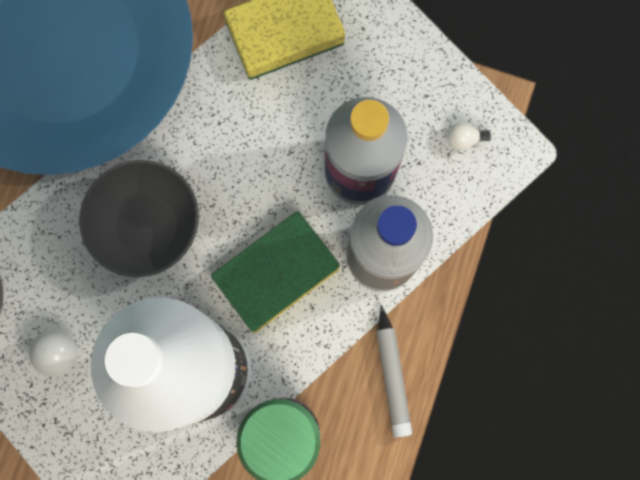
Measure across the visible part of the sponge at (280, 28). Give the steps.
Actual span ≈ 10.3 cm
Endpoints: (235, 46), (334, 8)
Span in the image = √((334 − 235)² + (46 − 8)²) = 106 px
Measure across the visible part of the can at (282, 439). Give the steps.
Actual span ≈ 6.5 cm
Endpoints: (236, 439), (320, 439)
Span in the image = 320 − 236 = 84 px
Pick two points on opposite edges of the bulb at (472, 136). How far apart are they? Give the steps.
Actual span ≈ 4.2 cm
Endpoints: (447, 136), (490, 136)
Span in the image = 490 − 447 = 43 px
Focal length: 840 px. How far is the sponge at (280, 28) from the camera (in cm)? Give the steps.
Distance = focal length × actual span / span in the image = 840 × 10.3 / 106 = 81.6 cm
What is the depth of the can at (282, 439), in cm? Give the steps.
Distance = focal length × actual span / span in the image = 840 × 6.5 / 84 = 65.0 cm
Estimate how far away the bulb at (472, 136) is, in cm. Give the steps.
Distance = focal length × actual span / span in the image = 840 × 4.2 / 43 = 82.0 cm
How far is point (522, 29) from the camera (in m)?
1.693
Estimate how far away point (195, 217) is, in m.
0.774
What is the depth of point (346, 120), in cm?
68.9
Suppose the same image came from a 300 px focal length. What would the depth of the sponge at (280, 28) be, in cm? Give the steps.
Distance = focal length × actual span / span in the image = 300 × 10.3 / 106 = 29.2 cm
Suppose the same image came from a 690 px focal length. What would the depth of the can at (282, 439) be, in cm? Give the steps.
Distance = focal length × actual span / span in the image = 690 × 6.5 / 84 = 53.4 cm
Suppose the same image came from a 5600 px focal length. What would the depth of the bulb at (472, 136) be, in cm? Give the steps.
Distance = focal length × actual span / span in the image = 5600 × 4.2 / 43 = 547.0 cm
